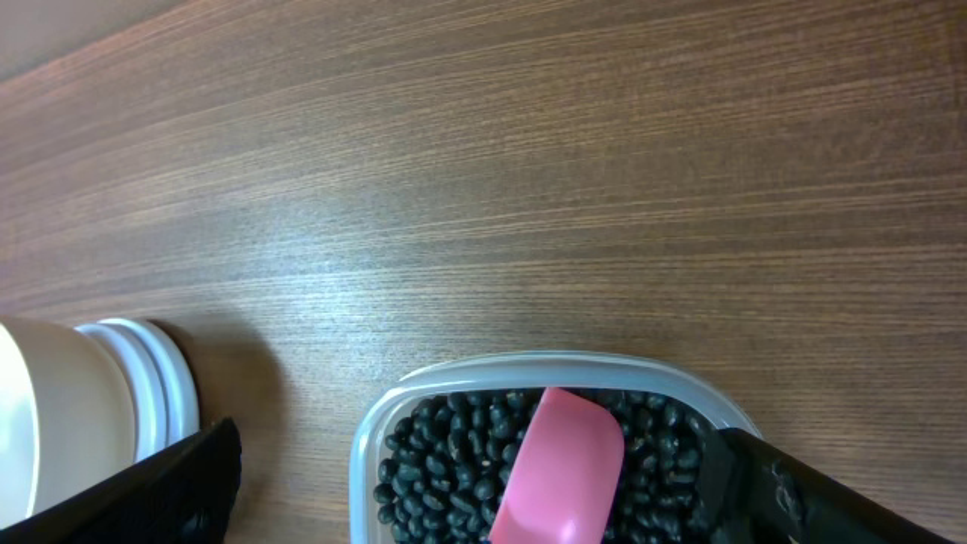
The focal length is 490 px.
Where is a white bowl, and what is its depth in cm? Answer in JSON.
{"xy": [65, 395], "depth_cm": 26.4}
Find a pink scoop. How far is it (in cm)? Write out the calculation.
Position in the image: (559, 496)
Edges: (515, 462), (612, 496)
Size in the image = sqrt((612 - 515)**2 + (496 - 462)**2) = 103 px
True size ~ 3.6 cm
Depth = focal length * true size / size in the image = 490 * 3.6 / 103 = 17.1 cm
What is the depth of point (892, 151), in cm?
20.7
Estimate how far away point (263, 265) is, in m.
0.333
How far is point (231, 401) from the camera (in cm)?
33.2
